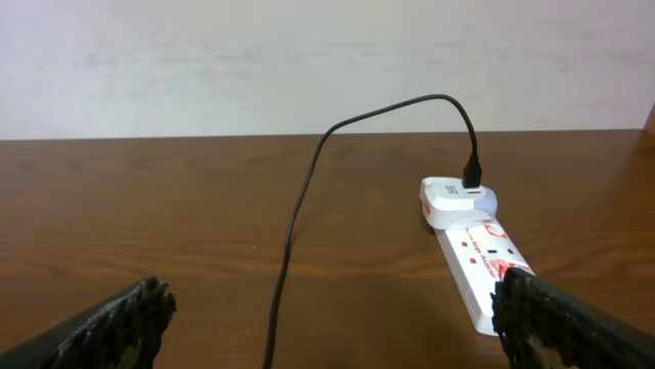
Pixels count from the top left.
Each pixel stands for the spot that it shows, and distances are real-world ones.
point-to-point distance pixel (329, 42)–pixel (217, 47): 7.3 inches.
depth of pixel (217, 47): 21.6 inches.
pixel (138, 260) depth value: 13.7 inches.
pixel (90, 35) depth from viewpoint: 21.6 inches.
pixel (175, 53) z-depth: 21.9 inches.
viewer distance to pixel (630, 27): 20.2 inches.
